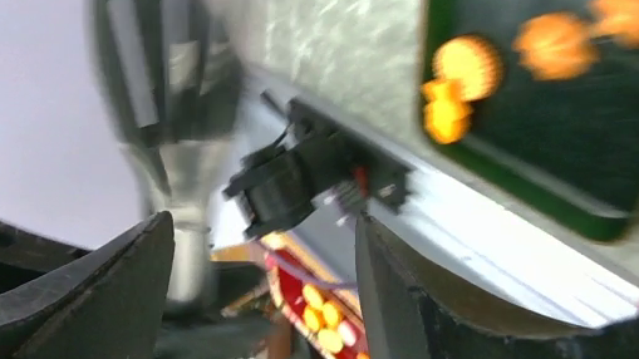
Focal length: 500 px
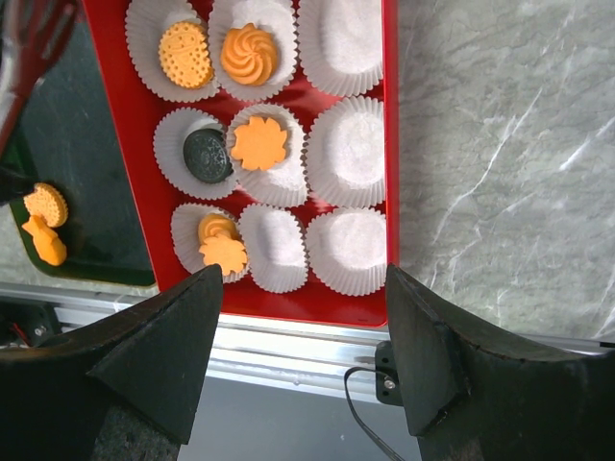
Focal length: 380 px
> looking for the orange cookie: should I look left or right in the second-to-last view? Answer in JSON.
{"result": "right"}
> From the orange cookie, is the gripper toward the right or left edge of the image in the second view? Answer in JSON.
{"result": "right"}
